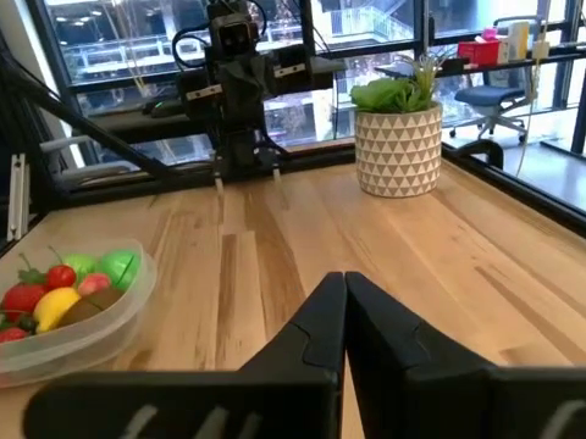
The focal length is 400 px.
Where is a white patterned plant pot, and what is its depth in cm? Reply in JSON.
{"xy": [398, 138], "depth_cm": 56.3}
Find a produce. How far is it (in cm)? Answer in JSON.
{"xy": [62, 298], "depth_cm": 35.5}
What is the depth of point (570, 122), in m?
3.664
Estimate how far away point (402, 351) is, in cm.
6.3
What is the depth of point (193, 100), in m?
0.546
